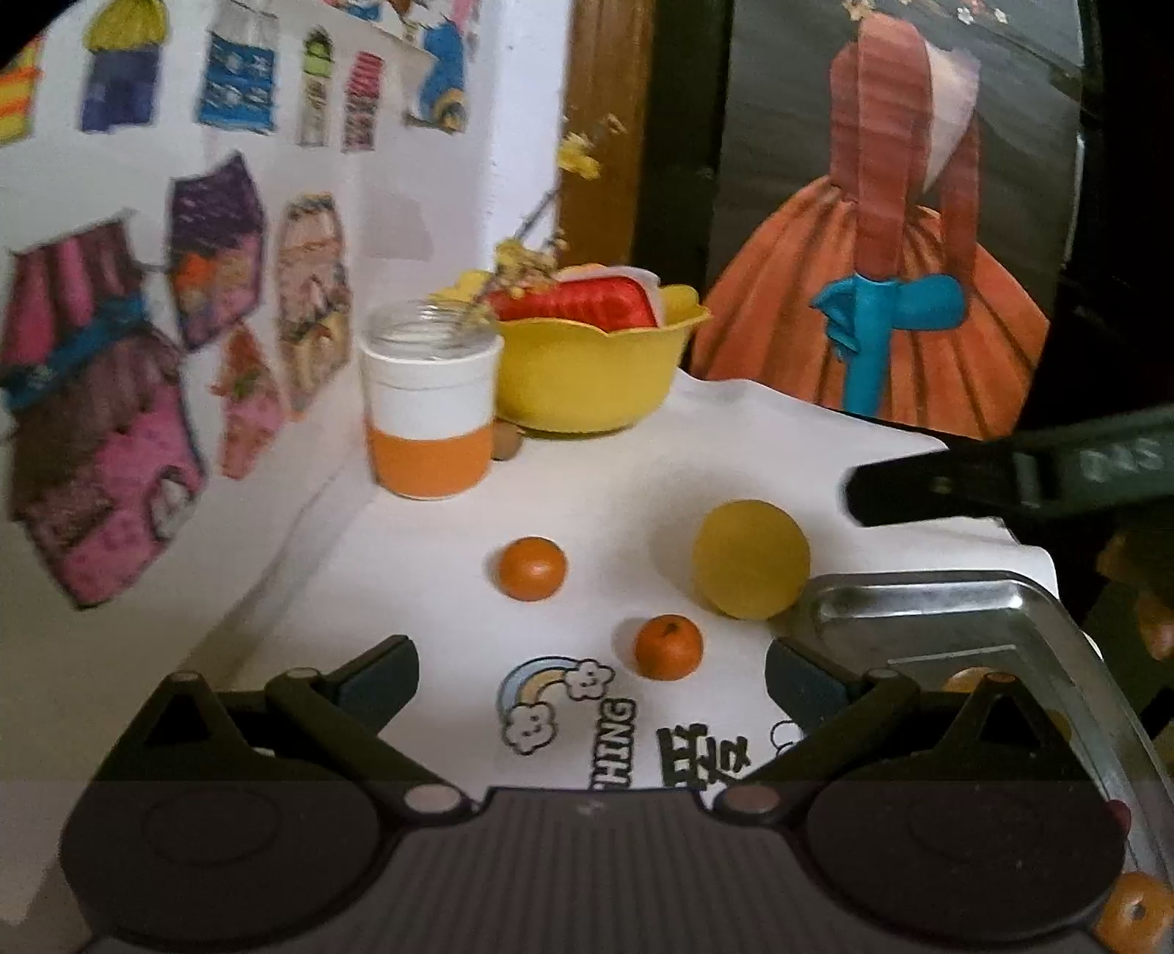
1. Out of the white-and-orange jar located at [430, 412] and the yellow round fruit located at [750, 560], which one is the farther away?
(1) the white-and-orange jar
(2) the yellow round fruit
1
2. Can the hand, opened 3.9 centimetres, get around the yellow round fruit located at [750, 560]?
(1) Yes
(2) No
2
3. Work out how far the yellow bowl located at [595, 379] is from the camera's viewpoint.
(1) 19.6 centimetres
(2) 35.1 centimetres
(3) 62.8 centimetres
2
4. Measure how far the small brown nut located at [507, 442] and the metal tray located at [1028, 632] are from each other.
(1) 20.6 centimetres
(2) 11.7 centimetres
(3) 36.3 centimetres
3
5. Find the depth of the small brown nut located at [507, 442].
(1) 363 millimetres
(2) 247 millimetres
1
